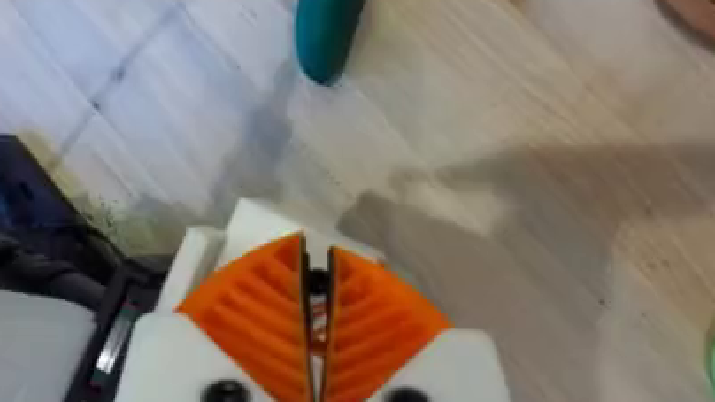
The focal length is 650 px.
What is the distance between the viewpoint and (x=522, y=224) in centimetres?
36.8

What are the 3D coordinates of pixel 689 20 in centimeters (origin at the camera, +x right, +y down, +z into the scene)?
(15.4, -8.4, 31.8)

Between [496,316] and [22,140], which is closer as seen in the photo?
[496,316]

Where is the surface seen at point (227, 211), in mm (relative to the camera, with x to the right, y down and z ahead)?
(-82, 7, 402)

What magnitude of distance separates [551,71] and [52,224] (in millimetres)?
323

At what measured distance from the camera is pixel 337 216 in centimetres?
38.9

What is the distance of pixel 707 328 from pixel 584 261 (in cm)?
6.9

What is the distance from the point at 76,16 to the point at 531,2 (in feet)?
0.939

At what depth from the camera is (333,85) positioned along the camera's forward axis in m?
0.387

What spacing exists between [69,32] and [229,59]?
117mm

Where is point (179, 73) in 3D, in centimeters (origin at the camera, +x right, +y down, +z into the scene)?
(-11.3, -8.1, 40.6)

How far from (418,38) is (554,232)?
0.133 meters

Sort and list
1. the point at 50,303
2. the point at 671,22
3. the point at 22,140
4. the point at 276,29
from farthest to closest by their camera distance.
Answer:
the point at 22,140 → the point at 276,29 → the point at 671,22 → the point at 50,303

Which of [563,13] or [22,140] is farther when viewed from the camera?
[22,140]

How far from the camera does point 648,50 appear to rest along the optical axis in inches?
13.92

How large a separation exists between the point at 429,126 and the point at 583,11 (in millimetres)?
100

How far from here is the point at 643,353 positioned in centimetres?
35.7

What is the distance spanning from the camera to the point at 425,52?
376 millimetres

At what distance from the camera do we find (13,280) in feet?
0.731

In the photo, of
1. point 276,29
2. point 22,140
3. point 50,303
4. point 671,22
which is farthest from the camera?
point 22,140

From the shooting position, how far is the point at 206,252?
0.203m

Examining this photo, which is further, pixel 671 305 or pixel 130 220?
pixel 130 220

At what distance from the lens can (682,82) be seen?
13.81 inches
